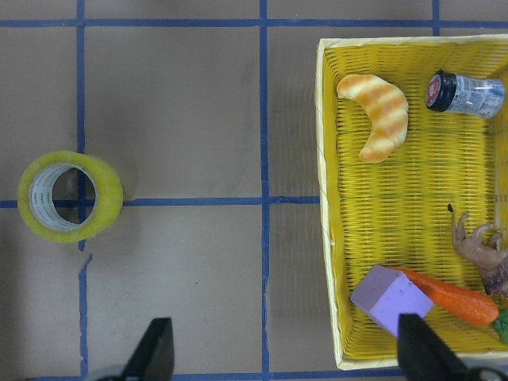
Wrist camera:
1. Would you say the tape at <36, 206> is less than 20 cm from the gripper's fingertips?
no
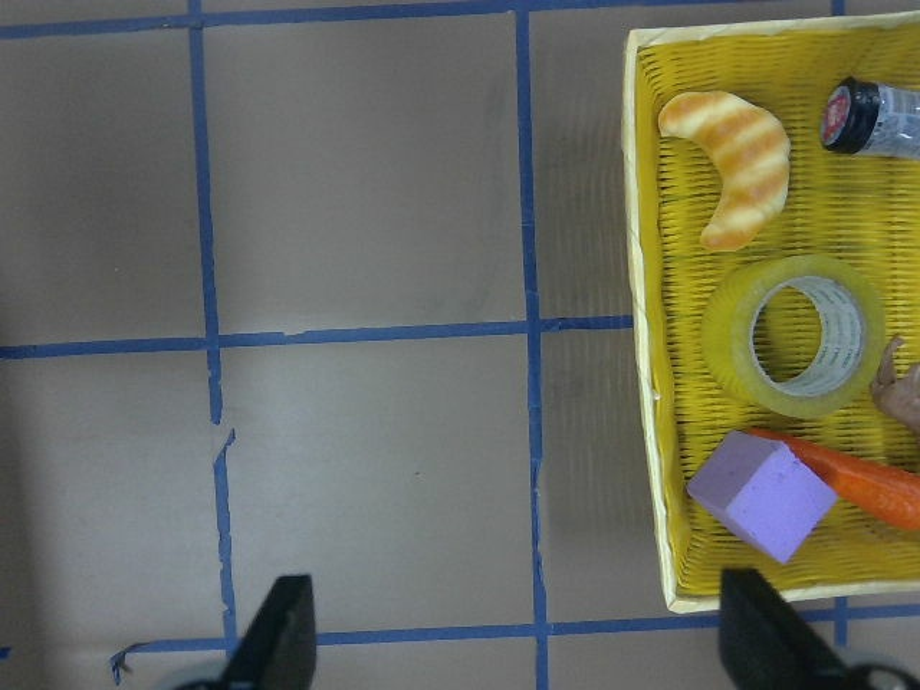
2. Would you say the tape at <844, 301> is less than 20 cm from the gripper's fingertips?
no
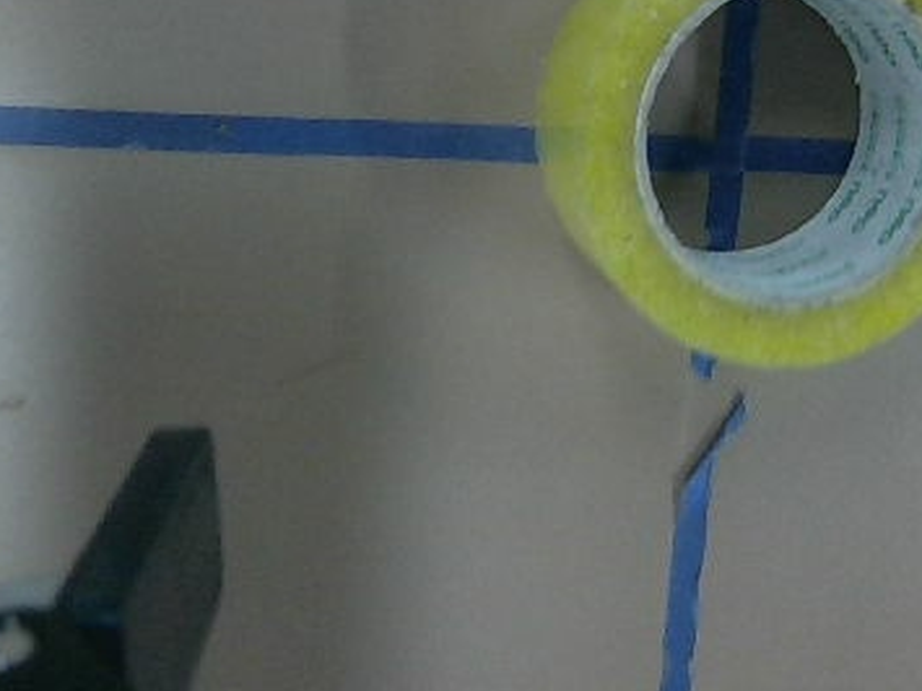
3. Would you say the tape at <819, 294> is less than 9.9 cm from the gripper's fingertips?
no
